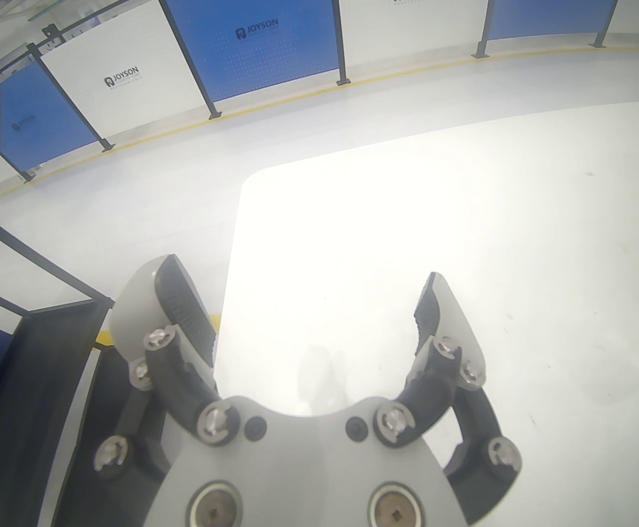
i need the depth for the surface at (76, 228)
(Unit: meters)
It's about 2.0 metres away.
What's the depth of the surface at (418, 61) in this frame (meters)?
Close to 2.4 metres.
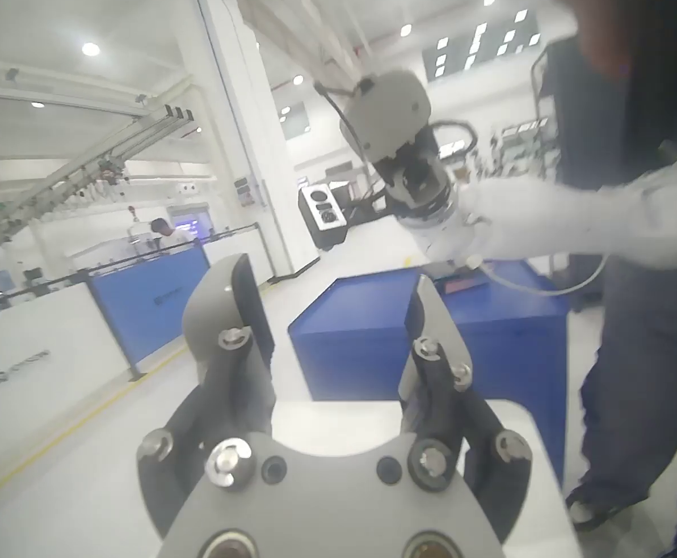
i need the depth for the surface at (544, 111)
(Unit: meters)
It's about 1.7 metres away.
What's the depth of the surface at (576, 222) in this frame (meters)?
Close to 0.3 metres.
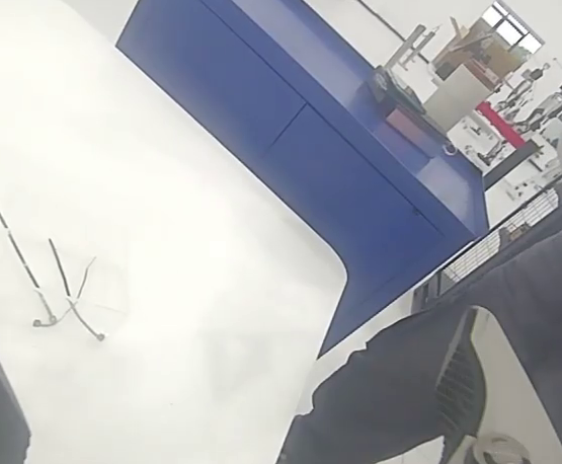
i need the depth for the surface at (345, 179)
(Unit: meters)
It's about 0.8 metres away.
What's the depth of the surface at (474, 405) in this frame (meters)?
Close to 0.1 metres.
